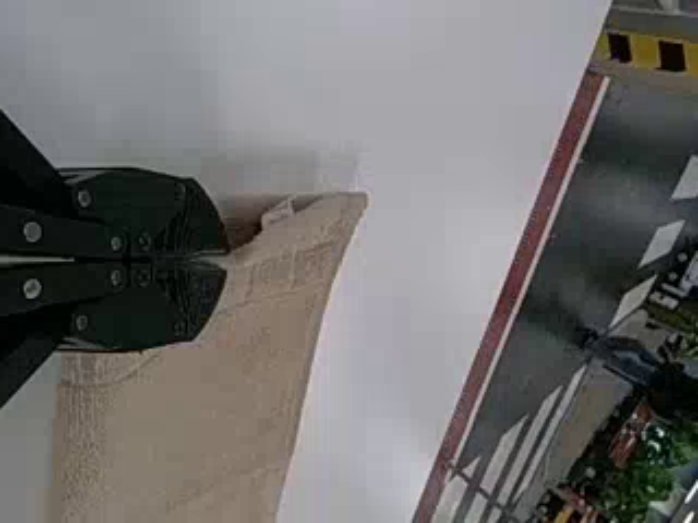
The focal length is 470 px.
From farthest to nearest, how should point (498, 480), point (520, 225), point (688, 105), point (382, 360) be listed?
point (498, 480)
point (688, 105)
point (520, 225)
point (382, 360)

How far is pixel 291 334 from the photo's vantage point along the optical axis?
328mm

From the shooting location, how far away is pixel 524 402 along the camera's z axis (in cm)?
443.8

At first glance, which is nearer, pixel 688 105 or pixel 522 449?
pixel 688 105

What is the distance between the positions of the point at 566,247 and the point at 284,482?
11.343ft

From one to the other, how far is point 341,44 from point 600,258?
15.178 ft

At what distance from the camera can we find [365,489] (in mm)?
527

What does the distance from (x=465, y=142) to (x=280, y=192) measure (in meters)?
0.17

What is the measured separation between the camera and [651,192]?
455.9 cm

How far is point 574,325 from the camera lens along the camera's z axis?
457.5cm

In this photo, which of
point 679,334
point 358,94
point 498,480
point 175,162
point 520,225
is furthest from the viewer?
point 679,334

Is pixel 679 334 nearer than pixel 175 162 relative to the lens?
No

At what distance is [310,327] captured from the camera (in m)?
0.34

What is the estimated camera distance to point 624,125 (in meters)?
3.19

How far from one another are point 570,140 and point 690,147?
3451 millimetres

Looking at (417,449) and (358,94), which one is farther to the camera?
(417,449)

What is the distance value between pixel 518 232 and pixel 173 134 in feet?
1.27

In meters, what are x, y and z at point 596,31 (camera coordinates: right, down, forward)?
(0.237, -0.221, 0.432)

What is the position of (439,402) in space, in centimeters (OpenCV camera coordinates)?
(11.0, 17.0, 56.3)

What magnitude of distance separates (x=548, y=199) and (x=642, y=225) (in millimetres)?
2895

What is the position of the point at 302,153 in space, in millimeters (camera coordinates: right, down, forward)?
(-26, -62, 272)

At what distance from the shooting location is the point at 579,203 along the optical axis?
10.554ft

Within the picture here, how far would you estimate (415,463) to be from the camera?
1.957 feet
